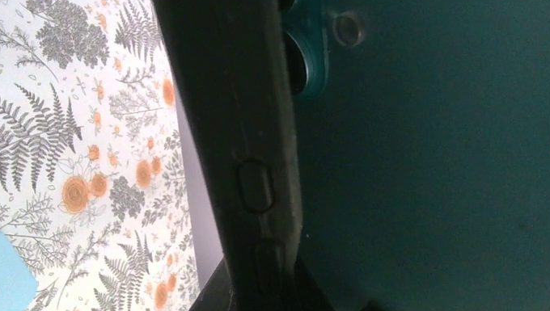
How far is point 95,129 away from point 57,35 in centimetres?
11.3

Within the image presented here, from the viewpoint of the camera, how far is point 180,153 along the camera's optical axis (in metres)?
0.66

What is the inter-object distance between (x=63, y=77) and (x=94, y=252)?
0.20 metres

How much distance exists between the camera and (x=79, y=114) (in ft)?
1.26

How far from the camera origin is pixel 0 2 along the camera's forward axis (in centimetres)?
29.1

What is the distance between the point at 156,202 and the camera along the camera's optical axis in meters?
0.55

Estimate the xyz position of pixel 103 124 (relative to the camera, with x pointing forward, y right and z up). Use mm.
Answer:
(428, -217, 39)

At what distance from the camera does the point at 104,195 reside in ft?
1.39

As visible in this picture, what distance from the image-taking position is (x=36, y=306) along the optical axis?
1.038 ft

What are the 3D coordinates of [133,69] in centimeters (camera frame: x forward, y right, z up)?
(50.8, -21.1, 12.8)

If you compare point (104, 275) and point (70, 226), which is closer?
point (70, 226)

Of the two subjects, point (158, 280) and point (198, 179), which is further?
point (198, 179)

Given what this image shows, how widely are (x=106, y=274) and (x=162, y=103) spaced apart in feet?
0.96

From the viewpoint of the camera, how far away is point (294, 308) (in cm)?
6.5

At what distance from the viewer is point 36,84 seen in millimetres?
327

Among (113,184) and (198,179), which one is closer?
(113,184)

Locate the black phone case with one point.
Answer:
[235, 111]

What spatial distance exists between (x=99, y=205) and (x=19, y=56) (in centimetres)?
18.7
